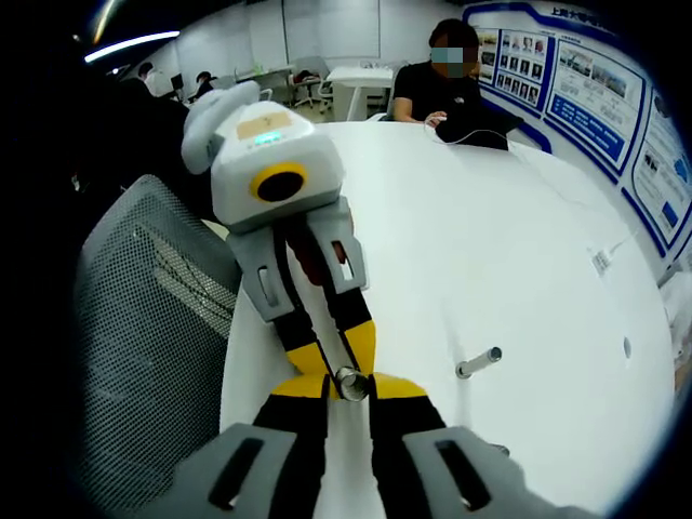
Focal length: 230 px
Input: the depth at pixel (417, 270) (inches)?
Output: 9.5
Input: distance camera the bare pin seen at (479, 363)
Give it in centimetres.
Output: 14.2
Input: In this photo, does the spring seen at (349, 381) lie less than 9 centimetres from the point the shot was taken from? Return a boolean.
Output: false
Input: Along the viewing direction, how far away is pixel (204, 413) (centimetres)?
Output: 16.4
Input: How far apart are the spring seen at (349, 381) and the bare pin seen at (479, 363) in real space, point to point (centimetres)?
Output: 10.0
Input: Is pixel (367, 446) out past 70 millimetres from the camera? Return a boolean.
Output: true
